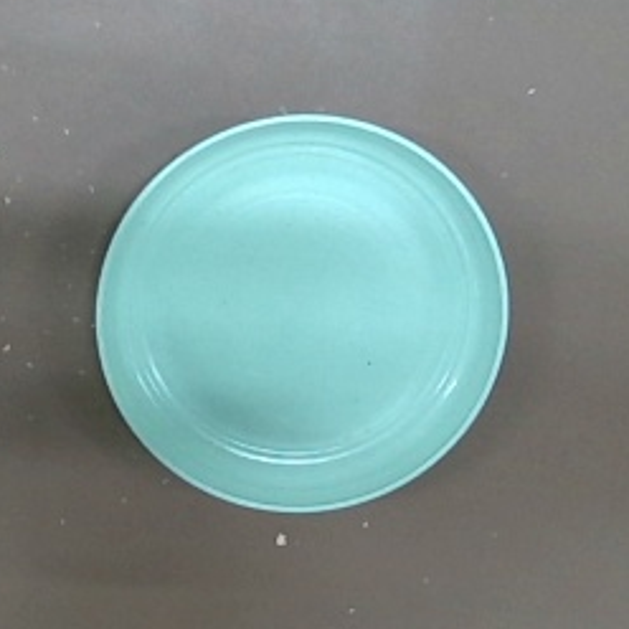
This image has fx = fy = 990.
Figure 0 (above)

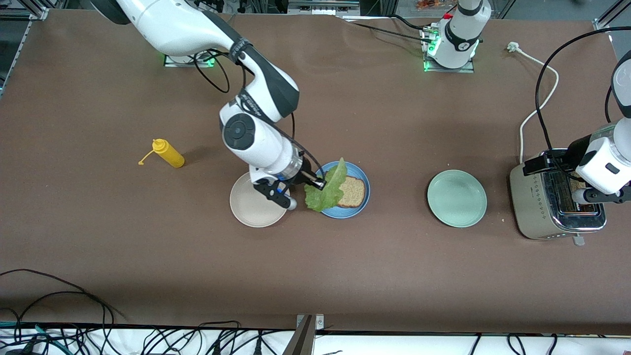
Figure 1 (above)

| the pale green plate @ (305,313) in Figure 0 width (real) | 0.20 m. |
